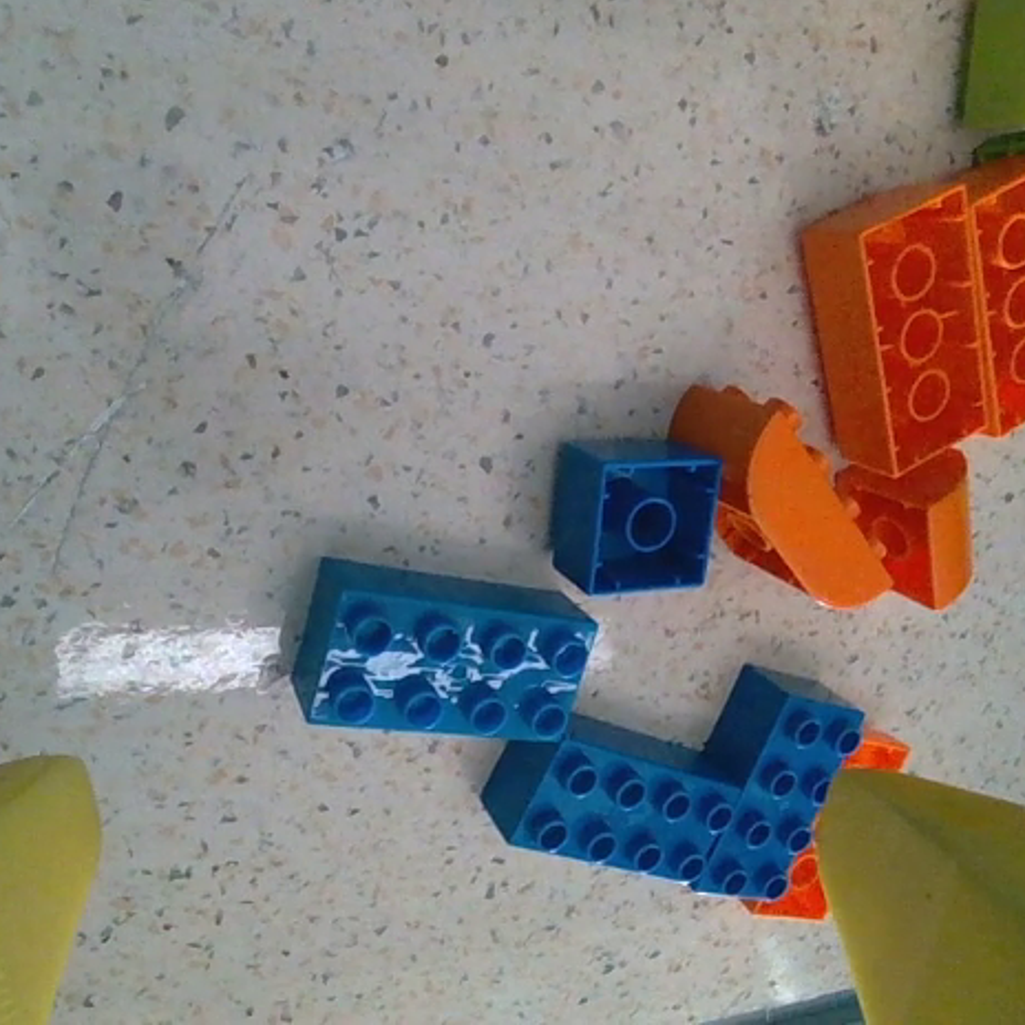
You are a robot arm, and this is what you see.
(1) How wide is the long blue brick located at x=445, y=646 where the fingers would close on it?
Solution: ~0.035 m
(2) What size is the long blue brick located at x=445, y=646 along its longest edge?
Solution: ~0.066 m
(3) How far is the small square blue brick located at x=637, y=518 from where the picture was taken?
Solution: ~0.201 m
